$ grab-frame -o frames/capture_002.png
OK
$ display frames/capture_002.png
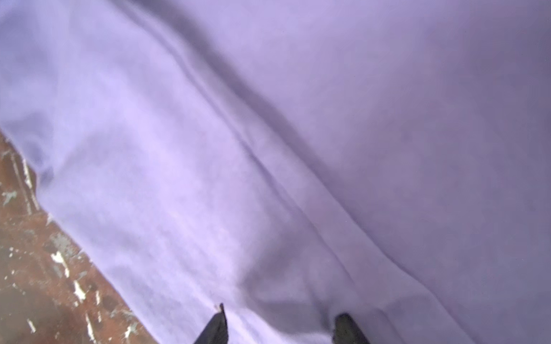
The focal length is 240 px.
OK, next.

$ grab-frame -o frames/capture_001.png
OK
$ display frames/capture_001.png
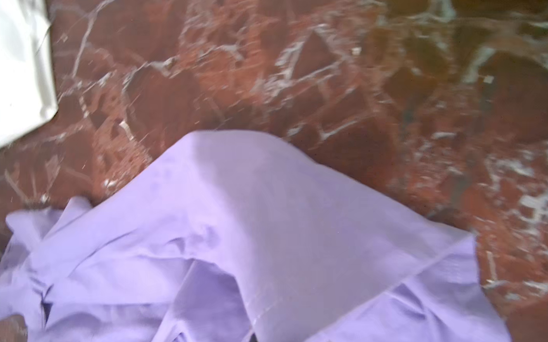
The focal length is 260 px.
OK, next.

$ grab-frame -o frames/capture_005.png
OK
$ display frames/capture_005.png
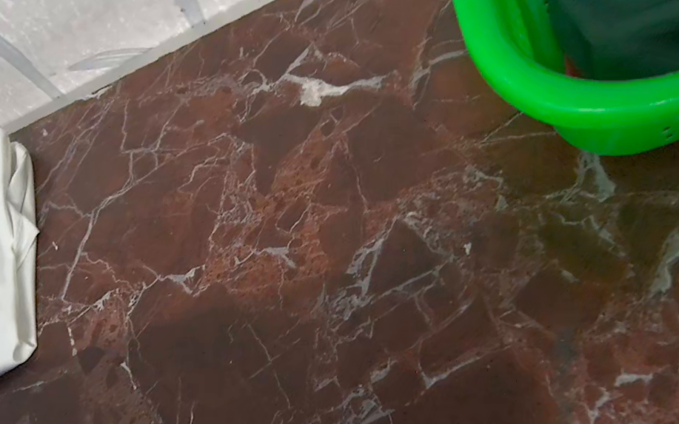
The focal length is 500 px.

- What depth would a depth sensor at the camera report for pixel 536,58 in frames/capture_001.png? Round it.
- 21 centimetres
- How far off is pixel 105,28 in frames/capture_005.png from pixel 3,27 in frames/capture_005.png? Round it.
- 10 centimetres
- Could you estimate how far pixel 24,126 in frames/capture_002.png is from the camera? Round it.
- 13 centimetres
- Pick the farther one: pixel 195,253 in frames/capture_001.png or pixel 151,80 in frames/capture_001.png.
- pixel 151,80 in frames/capture_001.png
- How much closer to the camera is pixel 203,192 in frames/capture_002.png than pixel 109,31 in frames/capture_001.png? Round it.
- 24 centimetres
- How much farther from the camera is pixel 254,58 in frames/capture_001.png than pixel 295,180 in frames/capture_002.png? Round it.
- 19 centimetres
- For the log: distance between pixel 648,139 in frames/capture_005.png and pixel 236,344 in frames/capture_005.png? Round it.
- 25 centimetres
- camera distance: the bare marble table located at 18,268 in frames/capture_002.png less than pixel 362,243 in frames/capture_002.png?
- no
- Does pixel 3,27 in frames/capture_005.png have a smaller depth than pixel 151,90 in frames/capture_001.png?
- no
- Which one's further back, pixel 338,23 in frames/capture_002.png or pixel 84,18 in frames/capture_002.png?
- pixel 84,18 in frames/capture_002.png
